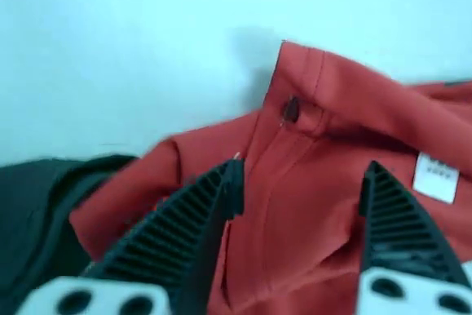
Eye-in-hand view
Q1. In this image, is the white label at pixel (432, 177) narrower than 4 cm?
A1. Yes.

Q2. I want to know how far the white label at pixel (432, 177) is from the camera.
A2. About 158 mm from the camera.

